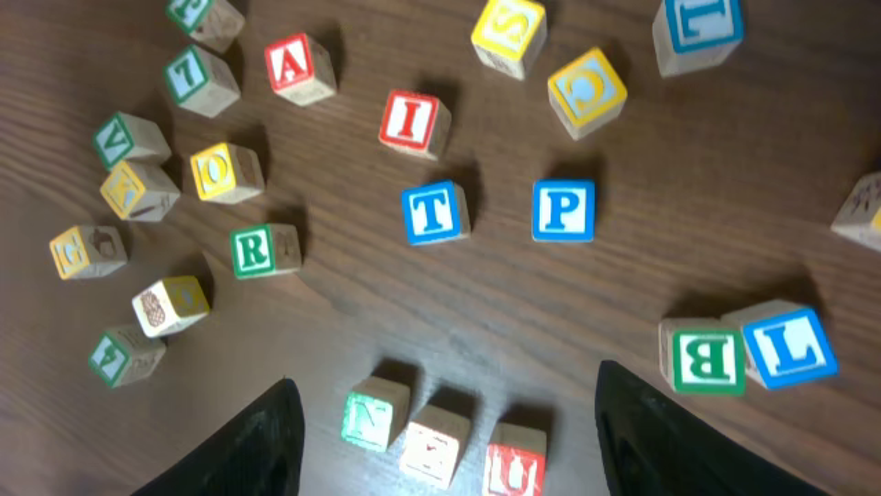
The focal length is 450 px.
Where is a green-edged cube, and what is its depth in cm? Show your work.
Location: (264, 243)
Edge pixels: (231, 254), (298, 246)
Span in pixels = √((298 − 231)² + (254 − 246)²) = 67 px
Physical span ≈ 4.0 cm
Depth = focal length × physical span / span in pixels = 450 × 4.0 / 67 = 26.9 cm
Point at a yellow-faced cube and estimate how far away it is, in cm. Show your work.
Location: (227, 174)
Edge pixels: (196, 181), (259, 165)
Span in pixels = √((259 − 196)² + (181 − 165)²) = 65 px
Physical span ≈ 4.0 cm
Depth = focal length × physical span / span in pixels = 450 × 4.0 / 65 = 27.7 cm
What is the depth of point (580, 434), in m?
0.251
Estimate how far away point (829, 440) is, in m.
0.219
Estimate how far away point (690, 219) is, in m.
0.235
